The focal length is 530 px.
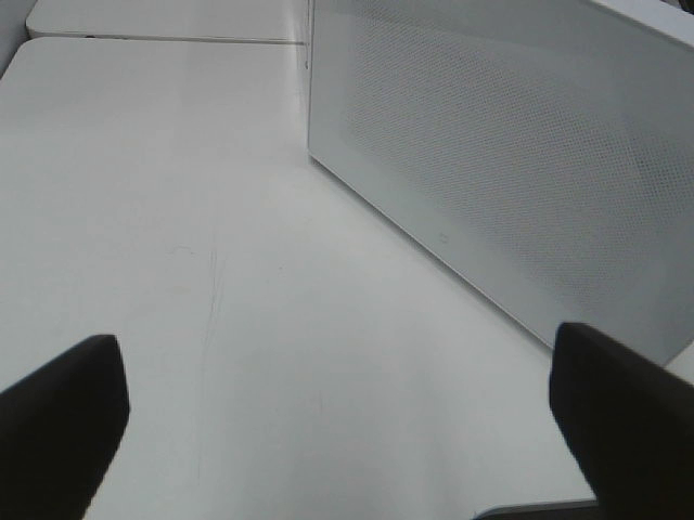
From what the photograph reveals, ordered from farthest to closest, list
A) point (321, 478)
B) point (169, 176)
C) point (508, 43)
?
point (169, 176) → point (321, 478) → point (508, 43)

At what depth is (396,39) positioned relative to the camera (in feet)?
1.223

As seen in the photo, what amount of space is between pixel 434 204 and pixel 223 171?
225mm

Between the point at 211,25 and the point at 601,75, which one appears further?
the point at 211,25

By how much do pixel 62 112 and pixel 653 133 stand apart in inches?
22.31

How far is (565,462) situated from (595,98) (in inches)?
9.47

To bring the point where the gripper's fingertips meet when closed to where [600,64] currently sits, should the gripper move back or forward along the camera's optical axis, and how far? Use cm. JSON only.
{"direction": "forward", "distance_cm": 15.0}

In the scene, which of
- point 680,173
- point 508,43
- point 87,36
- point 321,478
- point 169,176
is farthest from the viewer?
point 87,36

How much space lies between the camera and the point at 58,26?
27.71 inches

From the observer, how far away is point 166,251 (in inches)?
18.34

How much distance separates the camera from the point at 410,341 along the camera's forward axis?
0.420 metres

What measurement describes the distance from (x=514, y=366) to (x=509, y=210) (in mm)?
125

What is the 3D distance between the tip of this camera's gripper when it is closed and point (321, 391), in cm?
28.0

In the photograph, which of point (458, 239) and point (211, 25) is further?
point (211, 25)

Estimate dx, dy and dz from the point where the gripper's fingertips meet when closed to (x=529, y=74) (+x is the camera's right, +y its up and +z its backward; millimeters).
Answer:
(105, 124, -185)

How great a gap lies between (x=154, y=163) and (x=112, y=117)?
0.306 ft

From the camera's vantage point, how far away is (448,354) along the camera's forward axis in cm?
41.4

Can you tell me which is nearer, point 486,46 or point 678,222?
point 678,222

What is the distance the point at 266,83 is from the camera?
646 mm

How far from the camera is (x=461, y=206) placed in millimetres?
405

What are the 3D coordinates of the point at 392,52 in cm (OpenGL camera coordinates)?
(3.4, 13.1, -38.3)

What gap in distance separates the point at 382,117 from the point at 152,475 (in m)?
0.302

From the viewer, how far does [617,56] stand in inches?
10.34

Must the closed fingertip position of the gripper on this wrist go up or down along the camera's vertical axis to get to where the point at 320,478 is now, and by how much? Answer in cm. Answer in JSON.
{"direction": "down", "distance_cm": 12.5}

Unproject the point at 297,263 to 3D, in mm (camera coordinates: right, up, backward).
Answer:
(-41, -24, -465)

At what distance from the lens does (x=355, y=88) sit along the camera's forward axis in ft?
1.426

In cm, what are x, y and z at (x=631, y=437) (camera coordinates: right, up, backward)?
(5.0, -3.5, -9.4)
